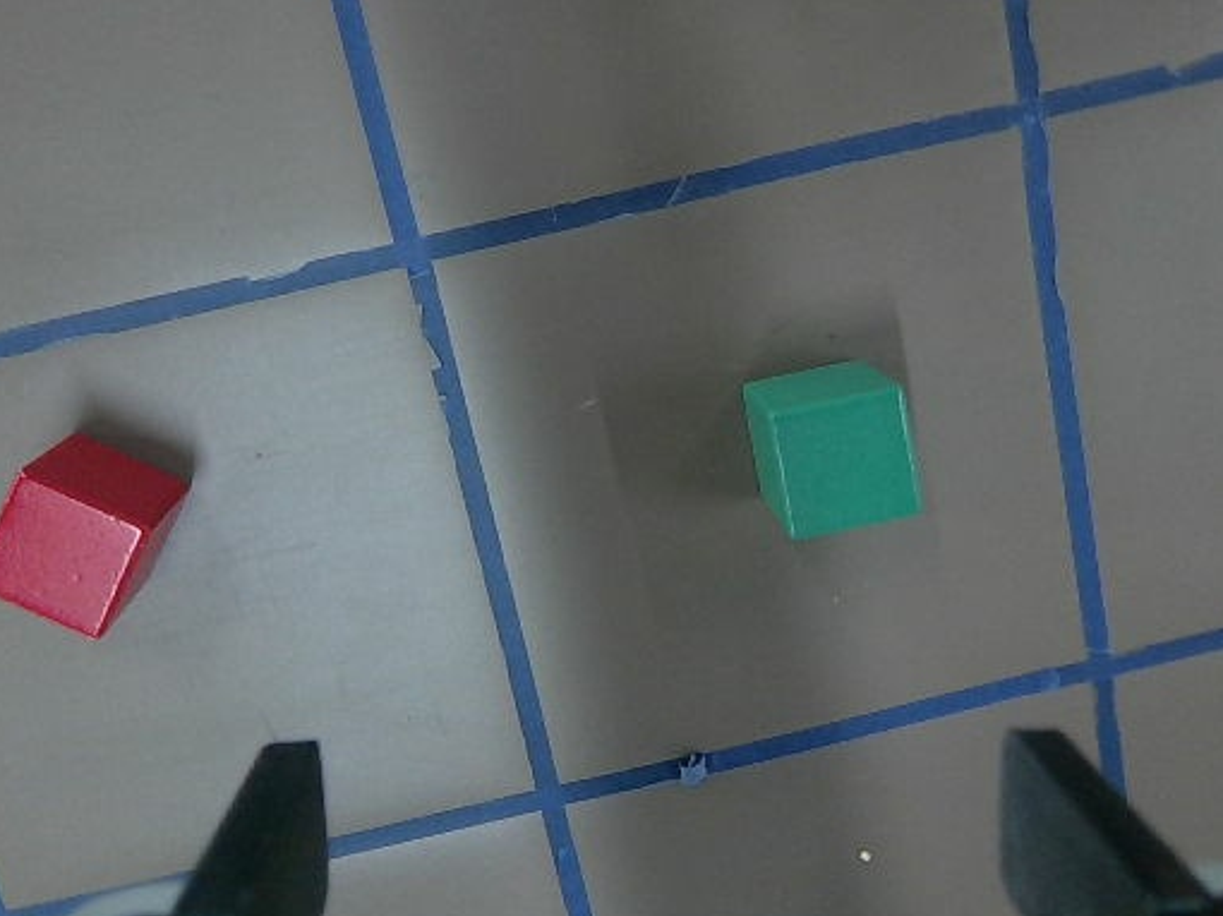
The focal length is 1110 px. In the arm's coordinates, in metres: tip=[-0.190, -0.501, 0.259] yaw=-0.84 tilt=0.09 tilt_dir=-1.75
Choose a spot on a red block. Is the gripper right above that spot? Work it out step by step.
Red block: pixel (85, 523)
Spot straight below the gripper: (564, 378)
Error right in the picture ≈ -0.170 m
Error up in the picture ≈ -0.037 m
Picture right, in the arm's axes = (cos(yaw), sin(yaw)) = (cos(-0.84), sin(-0.84)) = (0.667, -0.745)
Picture up, in the arm's axes = (-sin(yaw), cos(yaw)) = (0.745, 0.667)
Move = error right * picture right + error up * picture up = -0.170 * (0.667, -0.745) + (-0.037) * (0.745, 0.667) = (-0.141, 0.102) m
Goal = tip + move = (-0.190, -0.501) + (-0.141, 0.102) = (-0.331, -0.399) m
Distance to move = sqrt((-0.141)^2 + 0.102^2) = 0.174 m
Lined up (within 0.02 m)? 0.174 >= 0.02, so no
